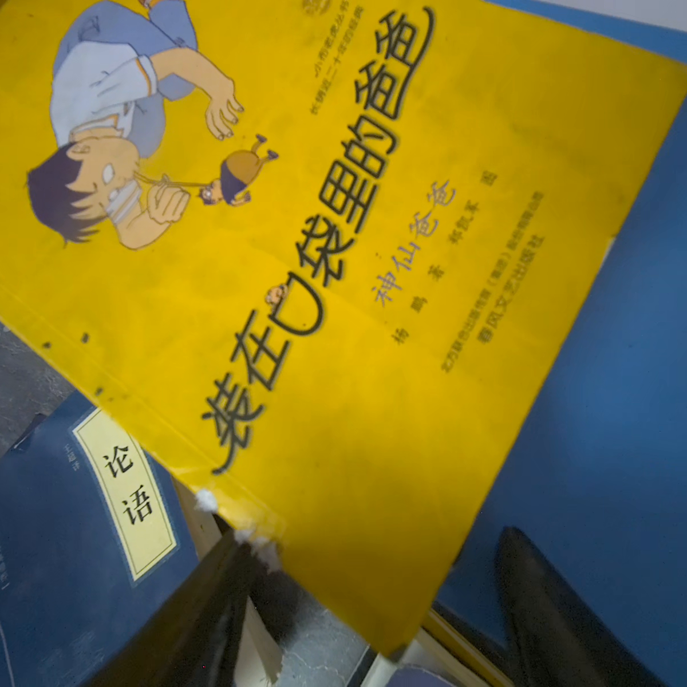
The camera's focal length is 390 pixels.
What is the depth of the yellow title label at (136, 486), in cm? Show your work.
Physical span ≈ 3.1 cm
Opposite edges: (105, 499), (154, 479)
Apparent span = √((154 - 105)² + (499 - 479)²) = 53 px
Depth = focal length · physical span / apparent span = 390 · 3.1 / 53 = 22.8 cm
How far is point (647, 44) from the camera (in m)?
0.142
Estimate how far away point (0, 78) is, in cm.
12.5
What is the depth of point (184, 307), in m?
0.102
